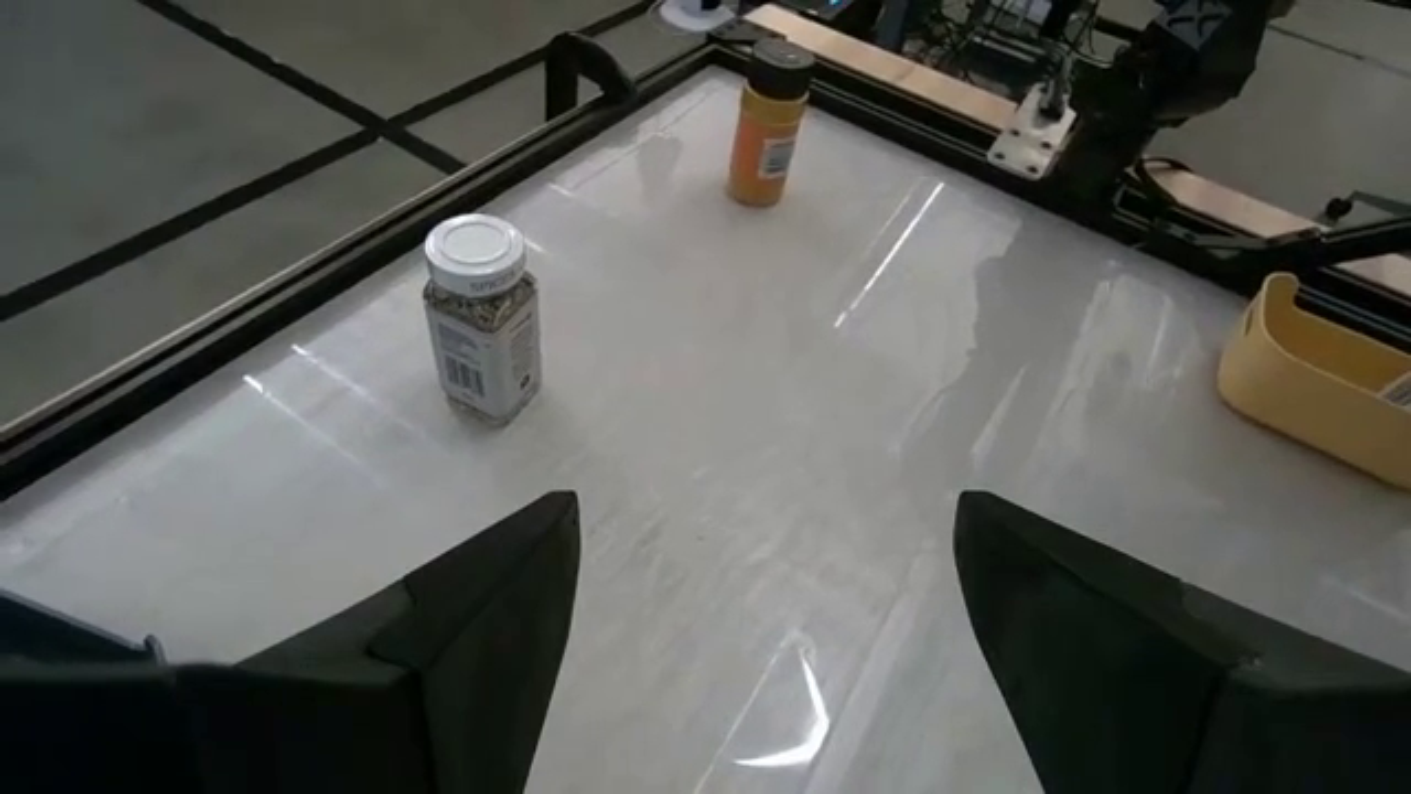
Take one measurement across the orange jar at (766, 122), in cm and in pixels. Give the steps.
Actual span ≈ 4.2 cm
Endpoints: (739, 118), (796, 128)
Span in pixels = √((796 − 739)² + (128 − 118)²) = 58 px
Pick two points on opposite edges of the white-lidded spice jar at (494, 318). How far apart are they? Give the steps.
Actual span ≈ 5.2 cm
Endpoints: (429, 322), (537, 317)
Span in pixels = √((537 − 429)² + (322 − 317)²) = 108 px
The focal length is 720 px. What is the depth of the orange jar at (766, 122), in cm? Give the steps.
Depth = focal length × actual span ÷ span in pixels = 720 × 4.2 ÷ 58 = 52.1 cm
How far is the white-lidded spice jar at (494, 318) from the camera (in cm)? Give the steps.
Depth = focal length × actual span ÷ span in pixels = 720 × 5.2 ÷ 108 = 34.7 cm
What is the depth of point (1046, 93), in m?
0.717
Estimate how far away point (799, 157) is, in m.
0.624
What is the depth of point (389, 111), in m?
2.173
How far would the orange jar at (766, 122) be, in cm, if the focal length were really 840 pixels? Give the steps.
Depth = focal length × actual span ÷ span in pixels = 840 × 4.2 ÷ 58 = 60.8 cm
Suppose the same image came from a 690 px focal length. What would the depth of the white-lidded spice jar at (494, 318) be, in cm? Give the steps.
Depth = focal length × actual span ÷ span in pixels = 690 × 5.2 ÷ 108 = 33.2 cm
